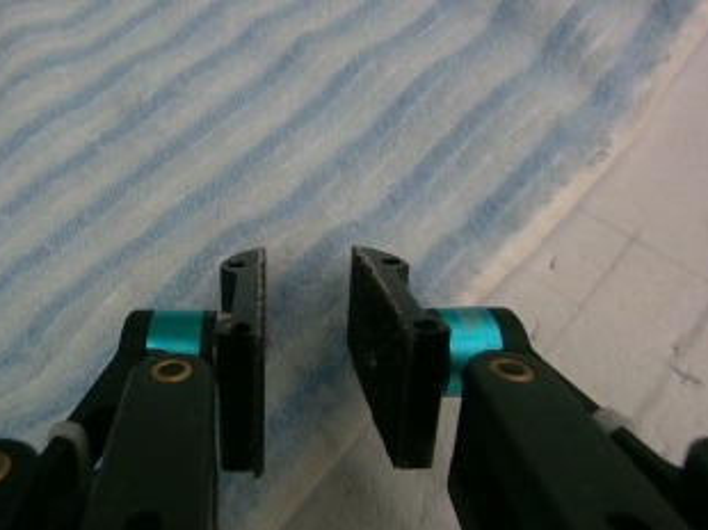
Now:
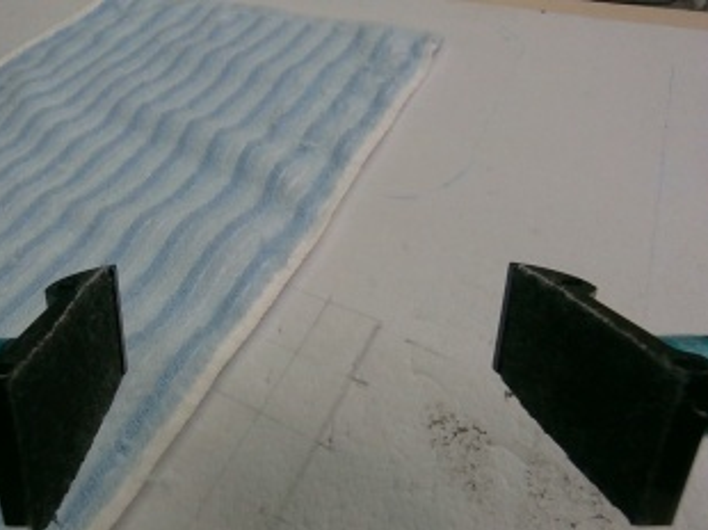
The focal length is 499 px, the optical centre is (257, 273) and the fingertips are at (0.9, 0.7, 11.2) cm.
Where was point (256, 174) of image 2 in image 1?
[536, 21]
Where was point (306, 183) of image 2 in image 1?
[615, 46]
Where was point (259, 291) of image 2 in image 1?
[546, 196]
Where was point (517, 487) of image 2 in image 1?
out of view
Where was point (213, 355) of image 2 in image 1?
[474, 278]
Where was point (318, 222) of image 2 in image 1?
[635, 110]
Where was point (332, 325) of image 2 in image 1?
[640, 277]
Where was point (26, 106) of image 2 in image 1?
out of view
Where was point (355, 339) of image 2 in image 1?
[680, 308]
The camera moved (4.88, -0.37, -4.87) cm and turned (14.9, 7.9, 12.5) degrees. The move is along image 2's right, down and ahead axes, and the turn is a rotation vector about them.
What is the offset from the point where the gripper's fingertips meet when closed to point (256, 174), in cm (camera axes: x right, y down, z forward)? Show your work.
Match in image 1: (536, 21)
Lens distortion: small
Without the rotation = (536, 21) rotated by (-14.9, -7.9, -12.5) degrees = (392, 138)
Disparity in x = 392 - 256 = 136 px
Pixels from centre = 392 - 257 = 135 px
Depth = (focal length * move right - pixels from centre * move ahead) / disparity = (499 * 4.88 - 135 * (-4.87)) / 136 = (2435.12 - (-657.45)) / 136 = 3092.57 / 136 = 22.7 cm
Right of the camera = (x - centre x) * depth / focal length = (256 - 257) * 22.7 / 499 = 0.0 cm
Down from the camera = (y - centre y) * depth / focal length = (174 - 273) * 22.7 / 499 = -4.5 cm
From the fingertips = (right, down, depth) - fingertips = (0.0, -4.5, 22.7) - (0.9, 0.7, 11.2) = (-0.9, -5.2, 11.5) cm
If I closed now, would that point be between the fingertips? no
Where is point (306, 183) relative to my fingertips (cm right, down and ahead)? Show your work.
Match in image 1: (615, 46)
Lens distortion: small
Without the rotation = (615, 46) rotated by (-14.9, -7.9, -12.5) degrees = (460, 146)
Disparity in x = 460 - 306 = 154 px
Pixels from centre = 460 - 257 = 203 px
Depth = (focal length * move right - pixels from centre * move ahead) / disparity = (499 * 4.88 - 203 * (-4.87)) / 154 = (2435.12 - (-988.61)) / 154 = 3423.73 / 154 = 22.2 cm
Right of the camera = (x - centre x) * depth / focal length = (306 - 257) * 22.2 / 499 = 2.2 cm
Down from the camera = (y - centre y) * depth / focal length = (183 - 273) * 22.2 / 499 = -4.0 cm
From the fingertips = (right, down, depth) - fingertips = (2.2, -4.0, 22.2) - (0.9, 0.7, 11.2) = (1.3, -4.7, 11.0) cm
If I closed now, would that point be between the fingertips? no
